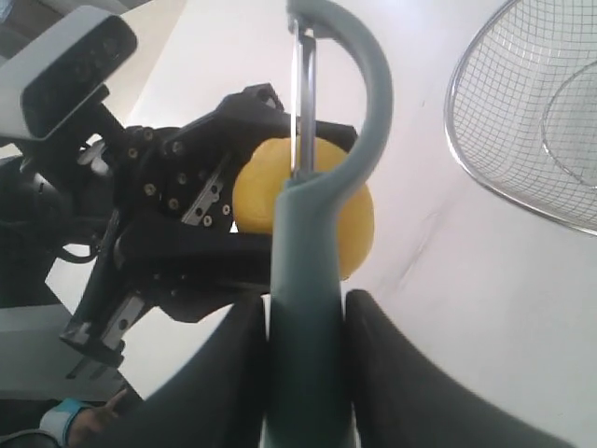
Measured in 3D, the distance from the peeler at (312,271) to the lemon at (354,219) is 66 millimeters.
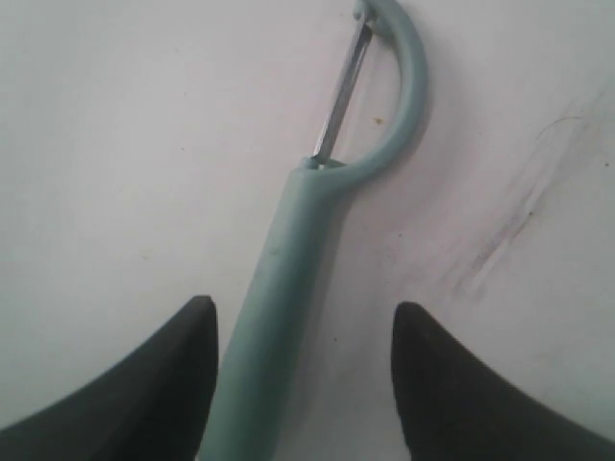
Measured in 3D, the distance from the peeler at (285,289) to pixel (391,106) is 71 millimeters.
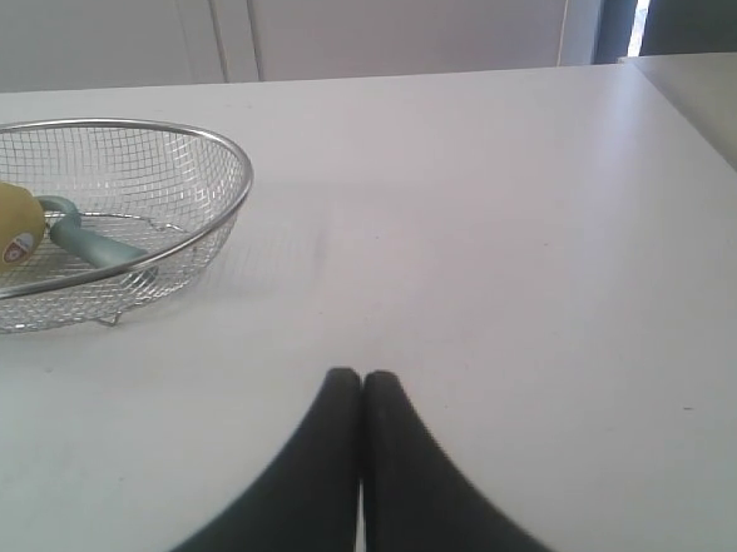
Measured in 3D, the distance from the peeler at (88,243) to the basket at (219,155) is 107 millimeters.
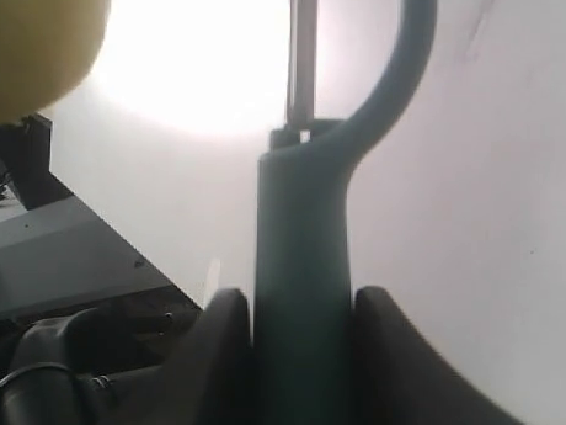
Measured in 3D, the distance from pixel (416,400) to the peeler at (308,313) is 27 millimeters.
